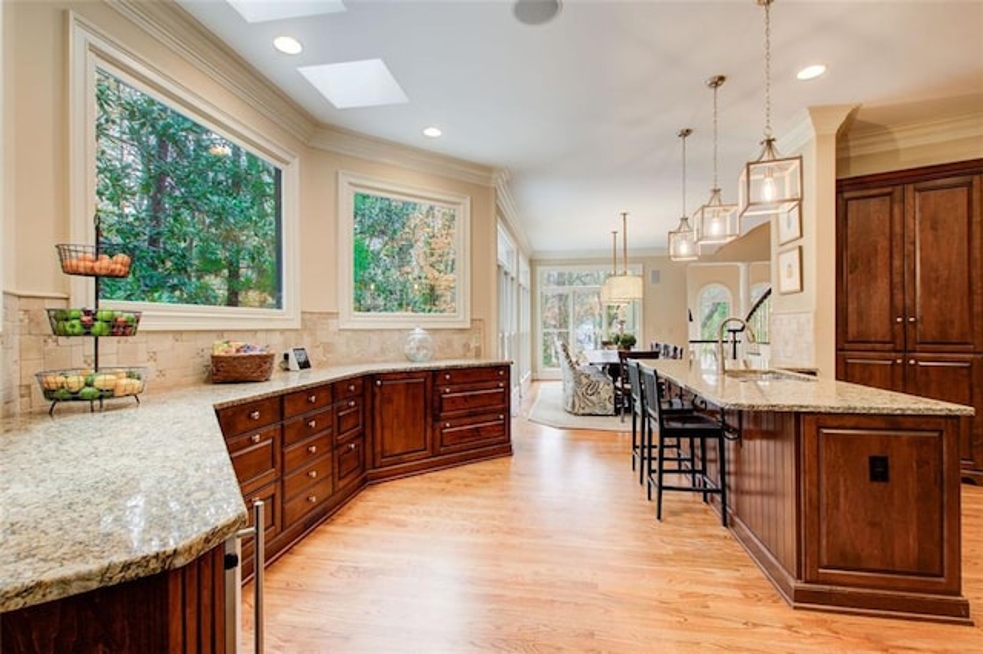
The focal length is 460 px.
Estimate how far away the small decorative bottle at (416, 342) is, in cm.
427.7
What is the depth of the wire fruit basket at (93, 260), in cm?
189.5
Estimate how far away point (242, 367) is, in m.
2.721
